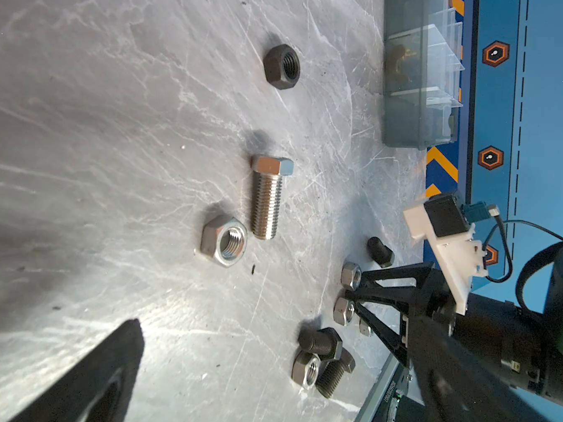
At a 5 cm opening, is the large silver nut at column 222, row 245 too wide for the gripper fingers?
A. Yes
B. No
B. No
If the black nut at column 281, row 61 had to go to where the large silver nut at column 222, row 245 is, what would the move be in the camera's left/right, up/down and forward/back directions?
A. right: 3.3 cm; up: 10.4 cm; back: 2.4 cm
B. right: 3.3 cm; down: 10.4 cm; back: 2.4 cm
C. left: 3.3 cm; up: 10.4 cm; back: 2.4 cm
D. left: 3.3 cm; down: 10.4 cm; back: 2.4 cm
D. left: 3.3 cm; down: 10.4 cm; back: 2.4 cm
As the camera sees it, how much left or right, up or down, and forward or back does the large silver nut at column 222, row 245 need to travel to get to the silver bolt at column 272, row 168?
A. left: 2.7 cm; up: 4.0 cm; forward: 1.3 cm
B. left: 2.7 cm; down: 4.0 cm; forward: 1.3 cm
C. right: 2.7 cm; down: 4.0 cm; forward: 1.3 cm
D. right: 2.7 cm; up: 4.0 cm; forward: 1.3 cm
D. right: 2.7 cm; up: 4.0 cm; forward: 1.3 cm
